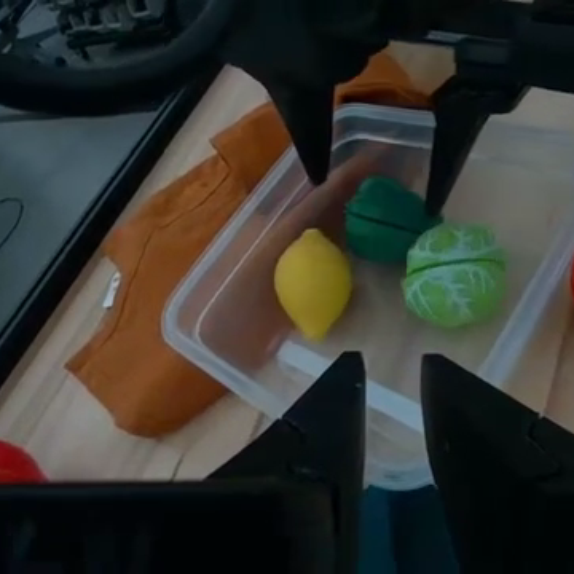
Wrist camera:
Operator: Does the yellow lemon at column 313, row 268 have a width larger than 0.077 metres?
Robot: no
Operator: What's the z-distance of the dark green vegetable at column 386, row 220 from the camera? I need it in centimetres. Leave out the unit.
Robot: 27.7
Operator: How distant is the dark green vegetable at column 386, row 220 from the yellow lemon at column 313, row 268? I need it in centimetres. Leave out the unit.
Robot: 4.7
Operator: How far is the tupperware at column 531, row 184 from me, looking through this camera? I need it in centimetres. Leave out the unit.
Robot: 30.5
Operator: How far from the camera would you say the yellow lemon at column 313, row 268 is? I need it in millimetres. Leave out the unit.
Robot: 279
